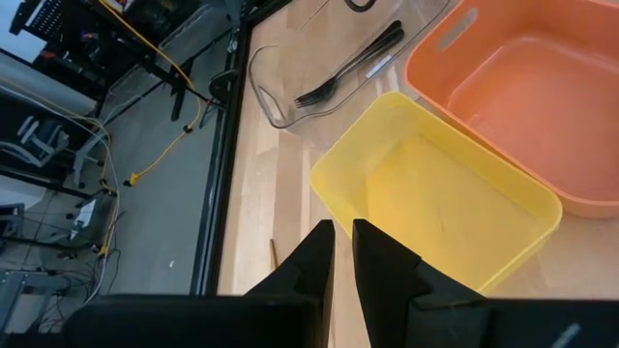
Would shoving the yellow tray at pixel <404, 175> leftward bring it closer to the middle of the picture? Return JSON.
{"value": "yes"}

Which side should I shove the yellow tray at pixel <404, 175> from, right or left, so it slides out of the frame across the closer side edge? Return JSON.
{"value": "left"}

